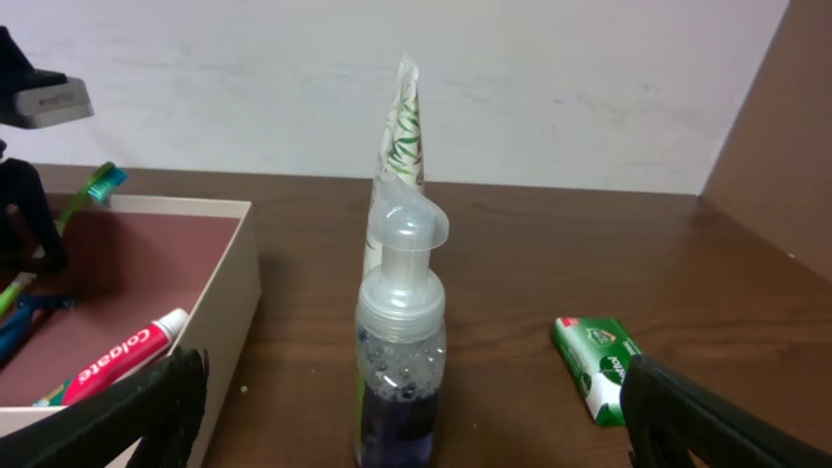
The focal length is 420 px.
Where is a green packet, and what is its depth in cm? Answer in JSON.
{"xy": [596, 345], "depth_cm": 31.7}
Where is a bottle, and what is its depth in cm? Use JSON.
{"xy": [399, 313], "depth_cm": 18.4}
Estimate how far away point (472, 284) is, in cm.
41.9
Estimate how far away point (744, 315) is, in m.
0.412
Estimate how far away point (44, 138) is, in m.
0.549
